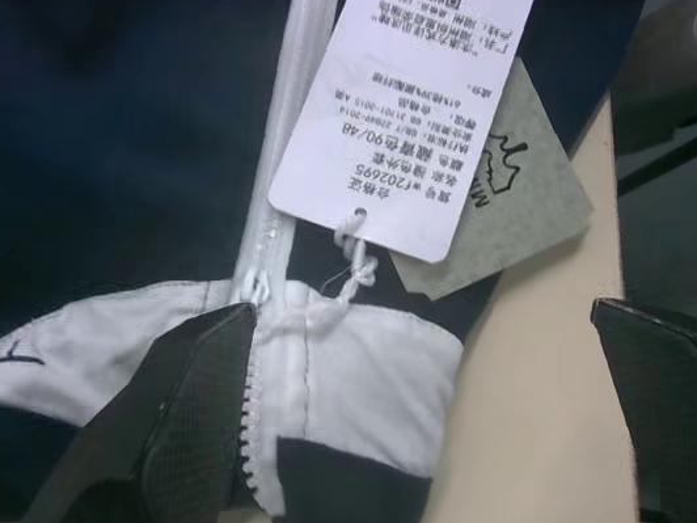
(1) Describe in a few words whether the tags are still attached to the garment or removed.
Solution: Still attached by a cord
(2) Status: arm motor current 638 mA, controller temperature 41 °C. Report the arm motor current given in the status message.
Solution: 638 mA
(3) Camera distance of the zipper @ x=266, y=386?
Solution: Around 12.6 centimetres
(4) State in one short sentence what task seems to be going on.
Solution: The gripper seems to be handling a zippered garment.
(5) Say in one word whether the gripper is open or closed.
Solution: Open
